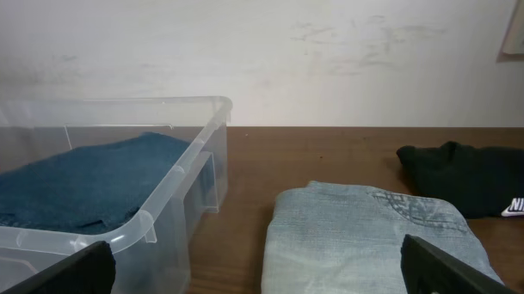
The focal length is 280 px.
For the fingertips to be even with the grey jeans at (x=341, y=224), the arm must advance 14.9 centimetres.
Relative to the jaws, the side-to-side position of the teal garment at (x=77, y=192) is 20.5 centimetres to the left.
The lateral correction needed for the grey jeans is to the right.
Ignoring sideways offset, the teal garment at (x=77, y=192) is ahead of the fingertips along the tool axis by 21.2 centimetres.
